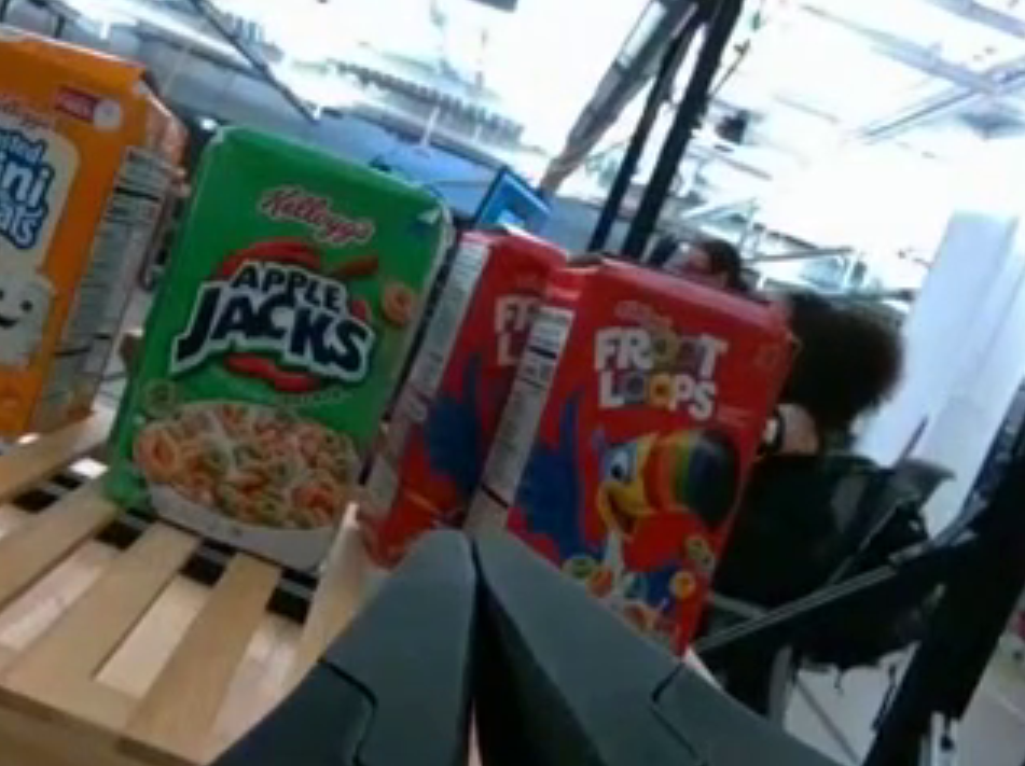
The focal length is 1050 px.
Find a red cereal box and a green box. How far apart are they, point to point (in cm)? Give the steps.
Red cereal box: at (654, 360), depth ≈ 32.9 cm
Green box: at (318, 240), depth ≈ 32.2 cm
Offset in the image plane ≈ 11.1 cm
Depth offset = 32.9 - 32.2 = 0.7 cm
Distance = √(offset in the image plane² + depth offset²) = √(11.1² + 0.7²) = 11.1 cm
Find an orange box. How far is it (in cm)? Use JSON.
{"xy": [37, 147], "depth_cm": 33.8}
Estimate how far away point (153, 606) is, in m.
0.27
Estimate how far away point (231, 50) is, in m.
5.22
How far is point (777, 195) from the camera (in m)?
4.80
